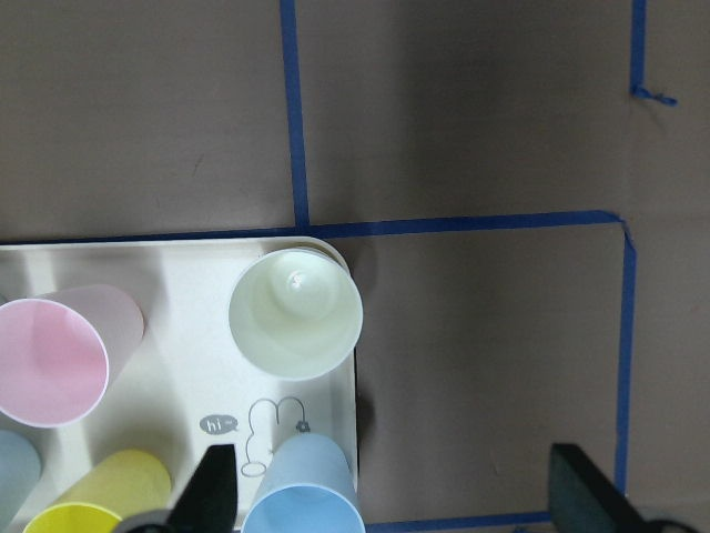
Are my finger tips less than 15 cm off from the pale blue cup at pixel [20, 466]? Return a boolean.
false
